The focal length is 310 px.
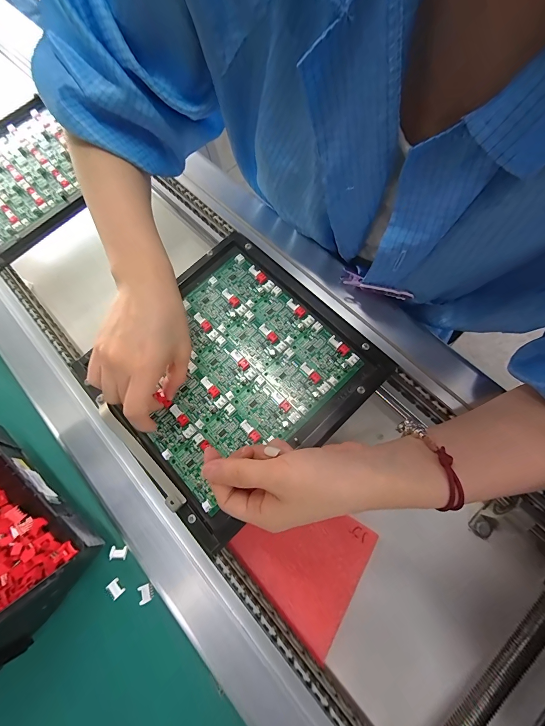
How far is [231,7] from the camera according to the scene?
191mm

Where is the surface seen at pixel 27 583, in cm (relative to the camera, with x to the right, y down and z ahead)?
(-15.9, 14.4, 20.0)

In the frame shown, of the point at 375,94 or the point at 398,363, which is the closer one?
the point at 375,94

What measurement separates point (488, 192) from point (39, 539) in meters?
0.357

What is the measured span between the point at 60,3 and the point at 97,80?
39mm

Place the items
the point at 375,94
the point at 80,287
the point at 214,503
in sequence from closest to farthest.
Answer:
the point at 375,94, the point at 214,503, the point at 80,287

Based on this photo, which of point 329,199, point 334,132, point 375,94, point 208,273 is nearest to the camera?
point 375,94

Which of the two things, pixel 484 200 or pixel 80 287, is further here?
pixel 80 287

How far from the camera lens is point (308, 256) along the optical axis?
35.7 centimetres

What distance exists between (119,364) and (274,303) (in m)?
0.169

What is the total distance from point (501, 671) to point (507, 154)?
411 mm

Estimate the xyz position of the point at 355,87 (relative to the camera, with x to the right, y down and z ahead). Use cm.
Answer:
(4.5, -15.0, 16.8)

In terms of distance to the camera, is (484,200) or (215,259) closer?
(484,200)

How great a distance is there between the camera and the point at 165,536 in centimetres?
73.4

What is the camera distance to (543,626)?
28.2 cm

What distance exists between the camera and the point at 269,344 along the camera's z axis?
0.319 m

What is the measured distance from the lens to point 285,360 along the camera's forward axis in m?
0.312

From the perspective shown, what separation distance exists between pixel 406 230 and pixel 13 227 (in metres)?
0.460

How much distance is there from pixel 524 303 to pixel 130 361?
28.3 cm

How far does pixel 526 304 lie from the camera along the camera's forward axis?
0.207 meters

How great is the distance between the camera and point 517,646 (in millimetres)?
281

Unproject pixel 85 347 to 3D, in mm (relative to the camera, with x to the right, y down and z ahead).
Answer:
(-289, -24, 475)

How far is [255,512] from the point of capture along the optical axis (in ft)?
0.676
